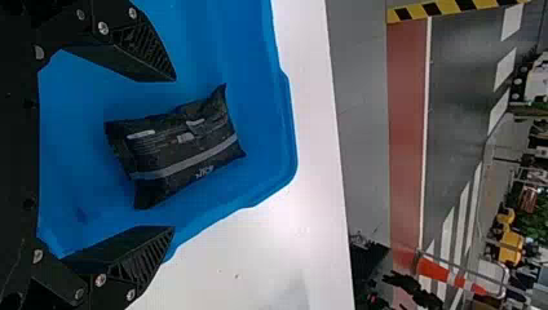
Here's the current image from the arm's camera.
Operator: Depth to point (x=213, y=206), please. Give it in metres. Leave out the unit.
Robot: 0.27
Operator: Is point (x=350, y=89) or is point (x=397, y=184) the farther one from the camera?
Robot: point (x=397, y=184)
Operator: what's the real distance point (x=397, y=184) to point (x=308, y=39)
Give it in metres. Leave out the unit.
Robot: 2.65
